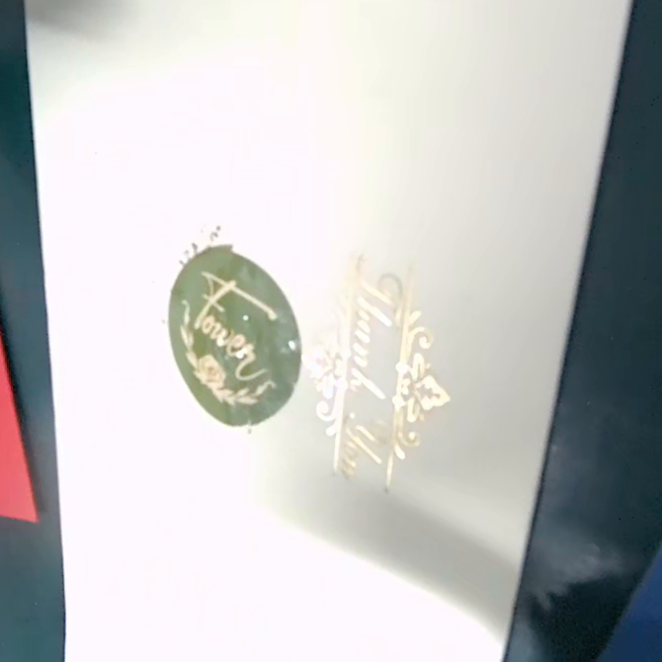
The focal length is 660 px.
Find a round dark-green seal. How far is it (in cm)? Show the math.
Pixel: (229, 313)
Edge pixels: (202, 251), (265, 419)
Size in the image = sqrt((265 - 202)^2 + (419 - 251)^2) = 179 px
Actual size: about 3.0 cm
Distance from the camera = focal length * actual size / size in the image = 660 * 3.0 / 179 = 11.1 cm
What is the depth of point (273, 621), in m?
0.131
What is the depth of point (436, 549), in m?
0.105
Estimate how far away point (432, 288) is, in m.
0.095
